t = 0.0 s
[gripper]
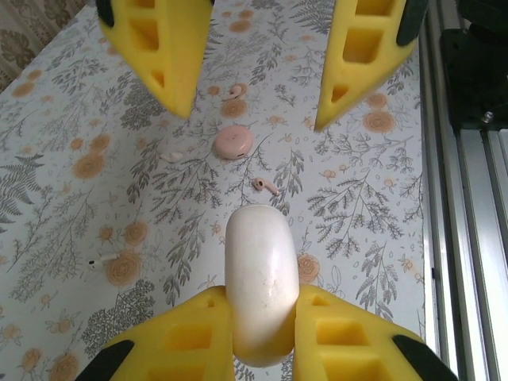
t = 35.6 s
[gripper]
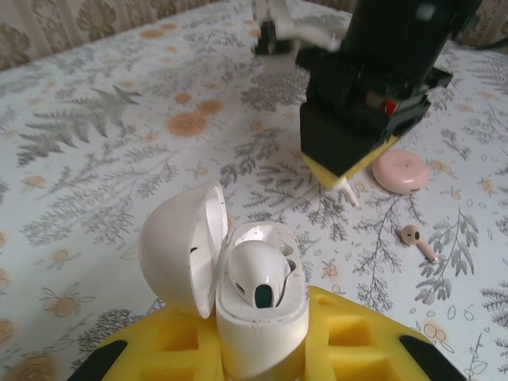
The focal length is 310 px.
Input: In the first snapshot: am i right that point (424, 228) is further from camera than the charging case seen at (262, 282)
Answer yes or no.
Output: yes
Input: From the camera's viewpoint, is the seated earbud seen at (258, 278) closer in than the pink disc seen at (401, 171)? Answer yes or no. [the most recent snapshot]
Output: yes
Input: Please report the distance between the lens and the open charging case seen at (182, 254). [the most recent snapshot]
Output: Roughly 5.9 cm from the viewpoint.
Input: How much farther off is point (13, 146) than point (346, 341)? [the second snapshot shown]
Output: 23.6 cm.
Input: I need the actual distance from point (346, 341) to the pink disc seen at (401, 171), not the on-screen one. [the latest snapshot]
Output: Straight line: 23.8 cm.
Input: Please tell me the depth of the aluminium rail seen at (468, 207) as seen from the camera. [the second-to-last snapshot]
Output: It's about 33.0 cm away.
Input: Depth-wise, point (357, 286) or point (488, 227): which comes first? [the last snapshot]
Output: Should be point (357, 286).
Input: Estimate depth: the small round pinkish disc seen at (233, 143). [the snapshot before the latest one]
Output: It's about 39.2 cm away.
